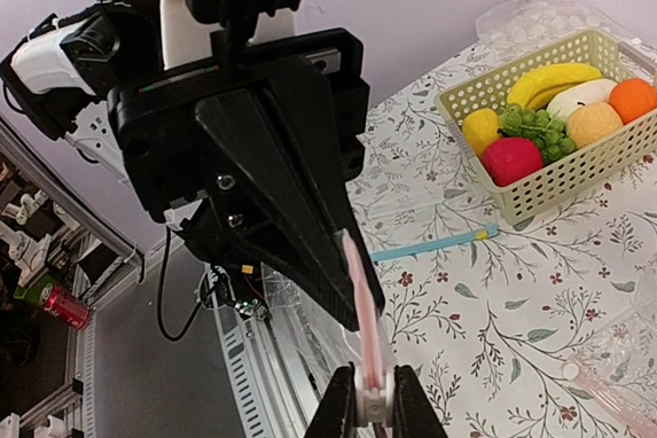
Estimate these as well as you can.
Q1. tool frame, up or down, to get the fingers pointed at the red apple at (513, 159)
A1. Down

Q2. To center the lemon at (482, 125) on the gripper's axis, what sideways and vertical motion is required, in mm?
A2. Right: 149 mm, down: 58 mm

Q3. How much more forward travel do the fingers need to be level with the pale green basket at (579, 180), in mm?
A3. 313 mm

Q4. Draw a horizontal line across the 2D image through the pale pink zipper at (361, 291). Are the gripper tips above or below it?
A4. Below

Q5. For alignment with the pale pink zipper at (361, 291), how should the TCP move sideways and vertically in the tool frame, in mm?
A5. Left: 3 mm, up: 18 mm

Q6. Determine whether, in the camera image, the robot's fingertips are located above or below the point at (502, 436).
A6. Above

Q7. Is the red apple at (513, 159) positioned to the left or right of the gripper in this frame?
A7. Right

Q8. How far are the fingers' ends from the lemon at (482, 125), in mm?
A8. 443 mm

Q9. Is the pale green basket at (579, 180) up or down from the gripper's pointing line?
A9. Down

